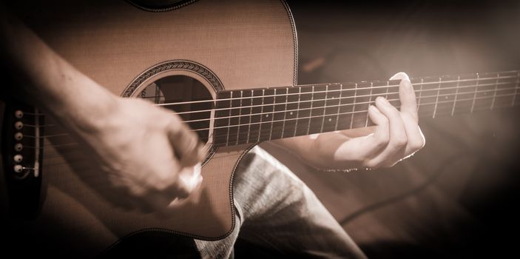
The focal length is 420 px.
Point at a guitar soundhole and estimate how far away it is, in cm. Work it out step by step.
Pixel: (183, 101)
Edge pixels: (154, 81), (209, 119)
Size in the image = sqrt((209 - 154)**2 + (119 - 81)**2) = 67 px
Real size ~ 7.8 cm
Depth = focal length * real size / size in the image = 420 * 7.8 / 67 = 48.9 cm
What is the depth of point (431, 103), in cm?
60.7
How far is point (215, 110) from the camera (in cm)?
49.4
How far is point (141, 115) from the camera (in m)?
0.414
